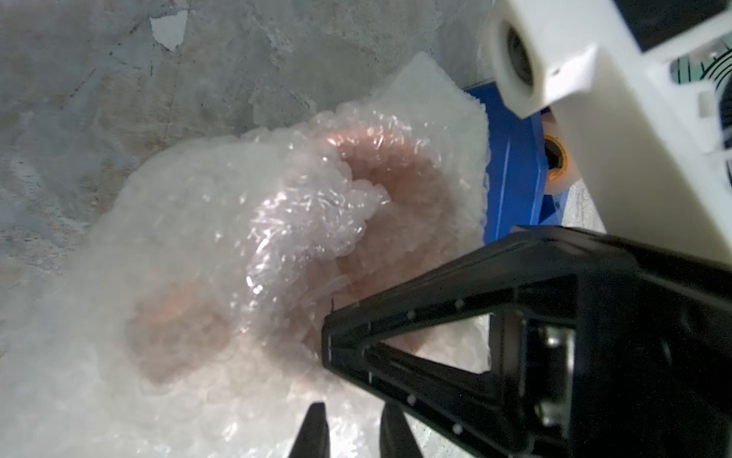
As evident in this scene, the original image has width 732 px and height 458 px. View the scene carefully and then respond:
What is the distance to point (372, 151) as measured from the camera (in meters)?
0.123

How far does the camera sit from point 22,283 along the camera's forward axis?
0.463ft

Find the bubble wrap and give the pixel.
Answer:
[171,323]

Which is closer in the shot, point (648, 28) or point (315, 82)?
point (648, 28)

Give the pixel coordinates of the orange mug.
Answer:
(400, 172)

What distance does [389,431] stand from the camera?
0.083m

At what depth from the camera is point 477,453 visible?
4.17 inches

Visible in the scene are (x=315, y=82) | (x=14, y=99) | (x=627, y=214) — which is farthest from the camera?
(x=315, y=82)

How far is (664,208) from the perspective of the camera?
92 millimetres

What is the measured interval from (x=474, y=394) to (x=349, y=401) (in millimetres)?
48

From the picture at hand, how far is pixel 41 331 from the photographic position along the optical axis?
5.73 inches

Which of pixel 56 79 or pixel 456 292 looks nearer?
pixel 456 292

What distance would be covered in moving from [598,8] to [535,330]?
80 millimetres

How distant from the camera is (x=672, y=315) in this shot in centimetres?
8.1

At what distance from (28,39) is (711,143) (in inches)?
9.64

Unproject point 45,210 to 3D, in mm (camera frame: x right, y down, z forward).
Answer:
(-141, -8, 143)

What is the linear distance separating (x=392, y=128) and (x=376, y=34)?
135 mm

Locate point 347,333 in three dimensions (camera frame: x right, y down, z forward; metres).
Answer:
(-0.006, 0.033, 0.114)

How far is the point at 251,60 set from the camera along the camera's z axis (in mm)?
183
